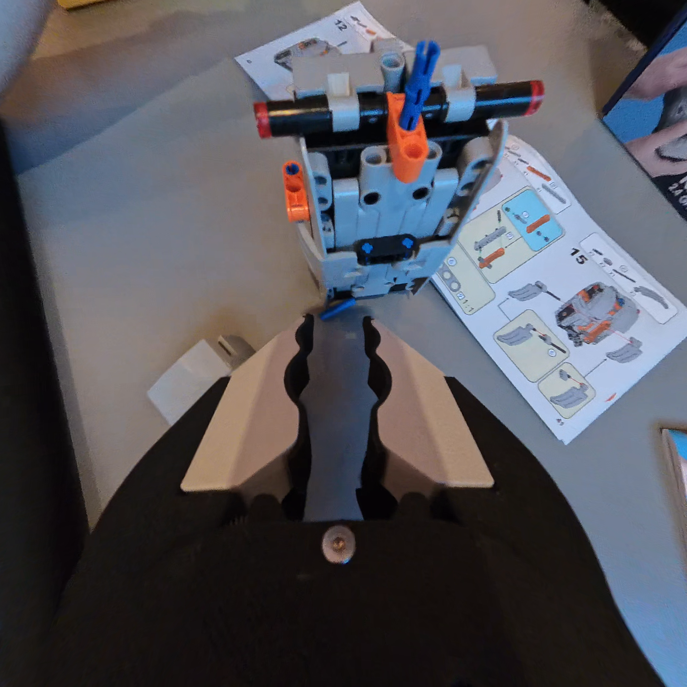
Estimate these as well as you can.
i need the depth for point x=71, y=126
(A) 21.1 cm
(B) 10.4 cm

A

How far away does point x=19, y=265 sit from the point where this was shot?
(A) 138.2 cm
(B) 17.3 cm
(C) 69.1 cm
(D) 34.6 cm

B

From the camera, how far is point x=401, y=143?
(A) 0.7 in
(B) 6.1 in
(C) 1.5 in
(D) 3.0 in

D

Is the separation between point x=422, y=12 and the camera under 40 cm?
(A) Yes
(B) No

A

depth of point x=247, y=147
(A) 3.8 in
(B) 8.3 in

B

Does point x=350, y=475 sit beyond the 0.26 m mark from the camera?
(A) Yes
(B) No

B

